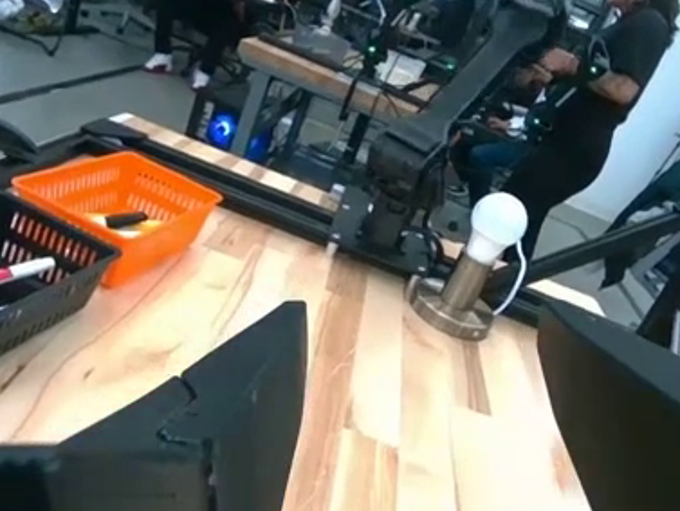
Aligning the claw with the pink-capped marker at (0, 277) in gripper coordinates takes 0.270 m left and 0.112 m down.
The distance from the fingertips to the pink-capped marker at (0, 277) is 0.396 m.
